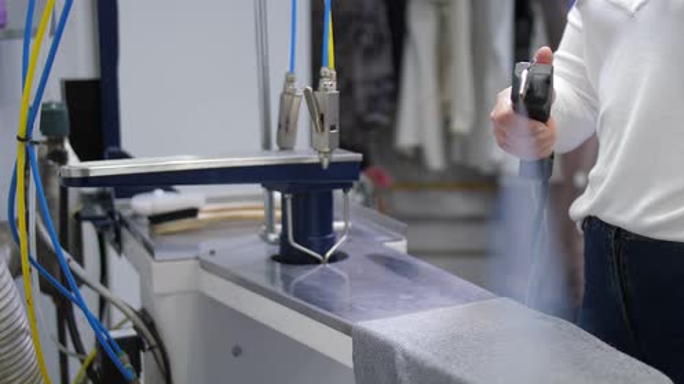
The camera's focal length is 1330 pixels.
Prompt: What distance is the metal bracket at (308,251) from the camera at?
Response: approximately 6.7 ft

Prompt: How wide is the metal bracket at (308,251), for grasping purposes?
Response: approximately 0.3 ft

